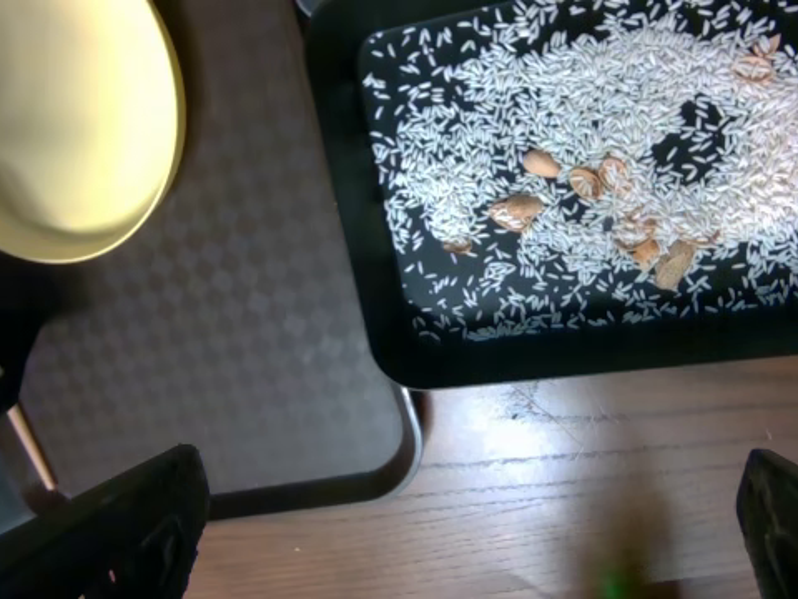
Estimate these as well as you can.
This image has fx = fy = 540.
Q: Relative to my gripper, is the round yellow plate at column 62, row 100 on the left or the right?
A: left
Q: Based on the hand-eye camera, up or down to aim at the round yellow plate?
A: up
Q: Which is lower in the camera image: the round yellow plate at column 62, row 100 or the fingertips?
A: the fingertips
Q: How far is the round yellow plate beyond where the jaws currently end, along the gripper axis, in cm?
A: about 24.5cm
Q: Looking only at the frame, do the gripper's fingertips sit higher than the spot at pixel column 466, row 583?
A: yes
